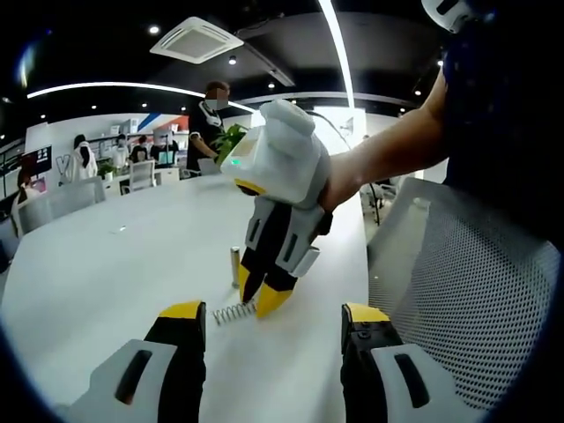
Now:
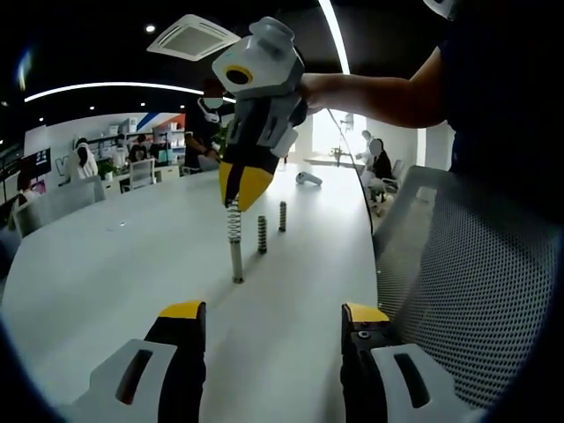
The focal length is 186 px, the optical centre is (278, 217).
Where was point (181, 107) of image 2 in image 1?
[183, 109]
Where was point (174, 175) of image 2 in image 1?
[173, 178]
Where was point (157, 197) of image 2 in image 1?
[158, 201]
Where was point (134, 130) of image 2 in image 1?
[135, 131]
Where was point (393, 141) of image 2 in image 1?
hidden
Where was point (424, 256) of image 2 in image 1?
[416, 264]
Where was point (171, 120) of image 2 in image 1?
[172, 122]
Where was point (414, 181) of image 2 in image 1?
[410, 192]
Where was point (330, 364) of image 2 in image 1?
[322, 364]
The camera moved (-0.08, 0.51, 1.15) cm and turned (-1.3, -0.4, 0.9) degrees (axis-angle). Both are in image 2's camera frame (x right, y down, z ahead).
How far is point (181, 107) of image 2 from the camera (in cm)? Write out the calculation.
Match in image 1: (183, 109)
Lens distortion: too large to triangulate
Estimated depth ≈ 401.7 cm
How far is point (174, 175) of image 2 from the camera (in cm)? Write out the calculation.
Match in image 1: (173, 178)
Lens distortion: too large to triangulate
Estimated depth ≈ 284.5 cm
